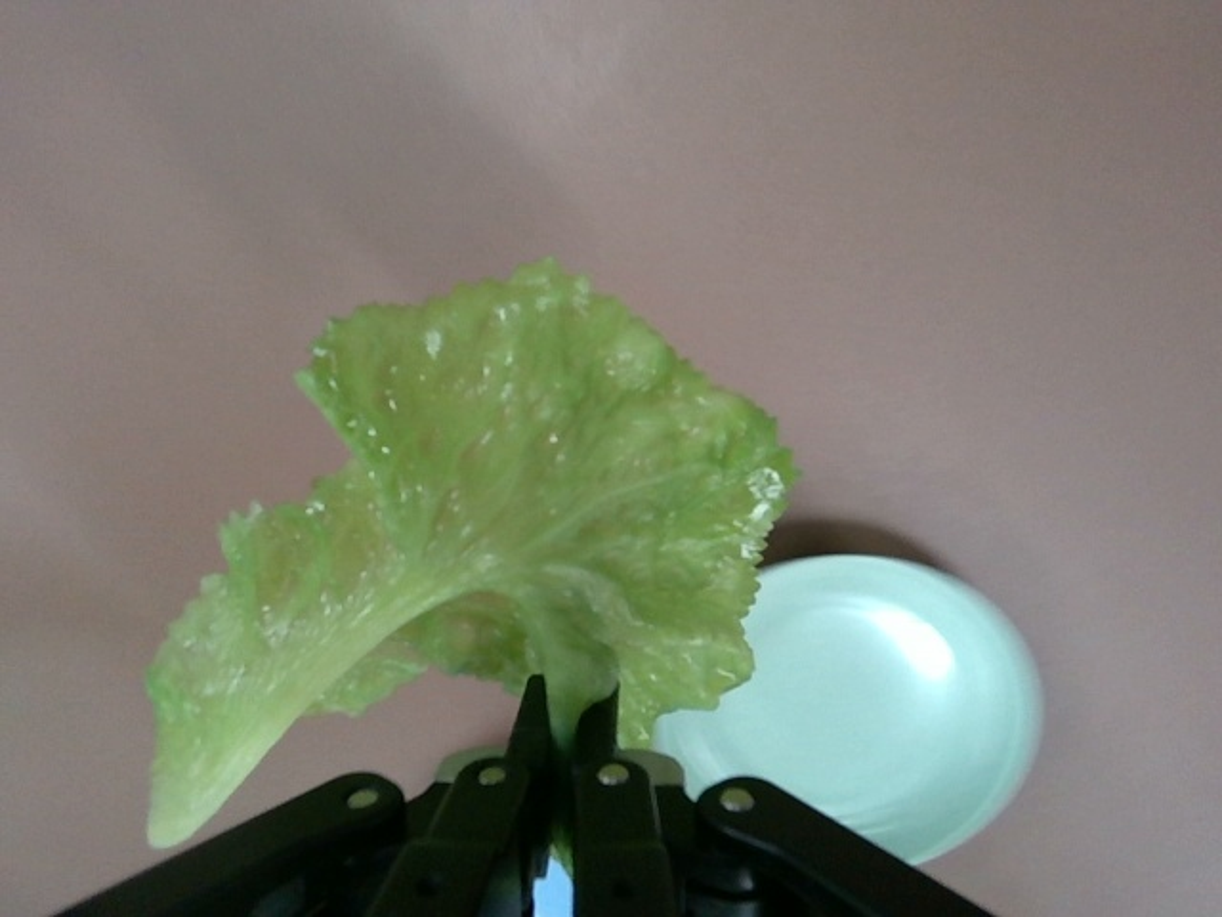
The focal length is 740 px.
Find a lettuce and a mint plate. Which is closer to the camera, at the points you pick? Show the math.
Lettuce: pixel (499, 518), depth ≈ 14.1 cm
Mint plate: pixel (879, 698), depth ≈ 40.5 cm
Depths: 14.1 < 40.5
Closer to the camera: lettuce
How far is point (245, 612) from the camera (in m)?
0.15
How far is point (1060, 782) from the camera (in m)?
0.42
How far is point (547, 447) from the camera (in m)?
0.14
